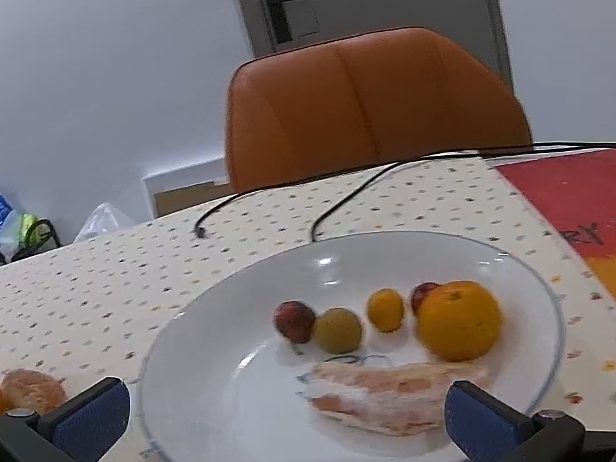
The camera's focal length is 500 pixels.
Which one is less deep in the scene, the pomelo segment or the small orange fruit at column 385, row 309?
The pomelo segment
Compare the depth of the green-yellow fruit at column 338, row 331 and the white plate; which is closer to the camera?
The white plate
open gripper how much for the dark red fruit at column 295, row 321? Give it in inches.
0.9 in
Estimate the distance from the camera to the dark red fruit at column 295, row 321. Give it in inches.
11.1 in
